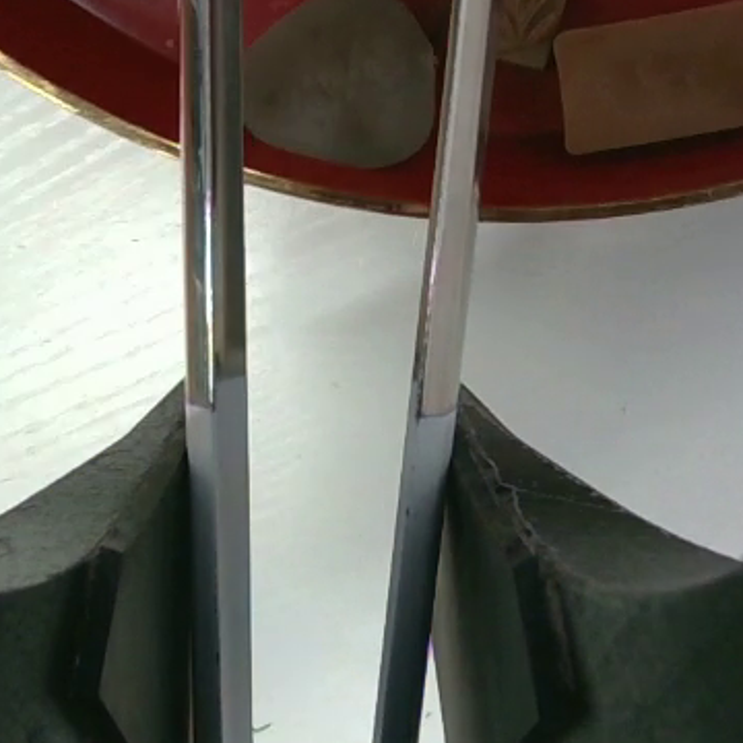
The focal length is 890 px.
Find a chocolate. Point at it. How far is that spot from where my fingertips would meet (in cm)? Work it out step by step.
Where the fingertips would meet: pixel (320, 382), depth ≈ 15.0 cm
Chocolate: pixel (665, 77), depth ≈ 15.0 cm
Ahead = object depth - fingertip depth = 15.0 - 15.0 = 0.0 cm
Right of the fingertips ≈ 5.8 cm
Down from the fingertips ≈ -5.1 cm
Straight-line distance = √(ahead² + right² + down²) = √(0.0² + 5.8² + (-5.1)²) = 7.7 cm
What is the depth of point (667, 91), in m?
0.15
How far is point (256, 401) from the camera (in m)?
0.20
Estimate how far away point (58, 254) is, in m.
0.19
